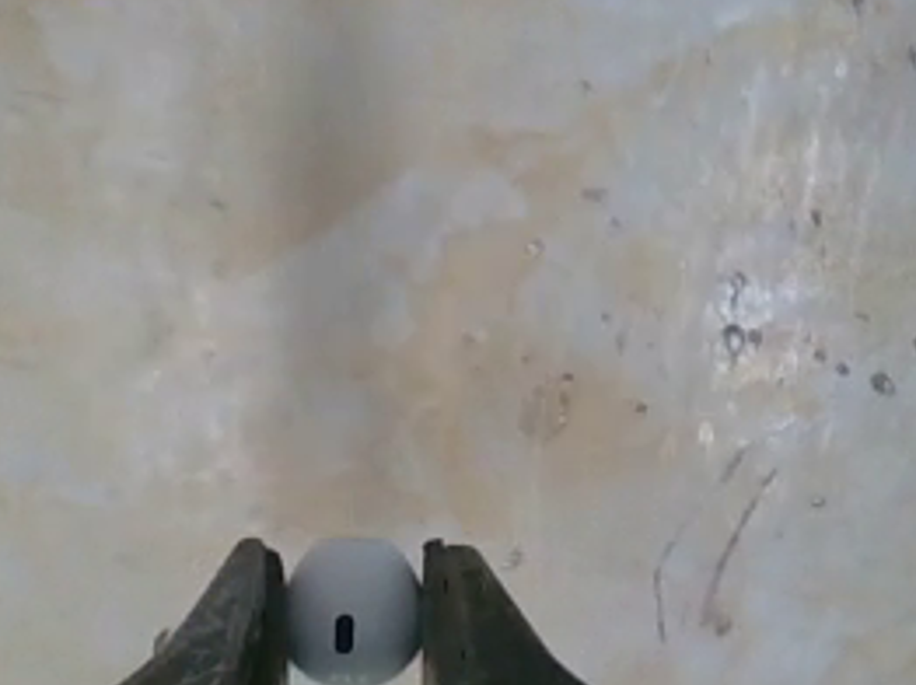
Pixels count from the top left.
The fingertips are 3.8 cm off the work surface.
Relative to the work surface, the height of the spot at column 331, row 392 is 0.0 cm.
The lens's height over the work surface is 17.3 cm.
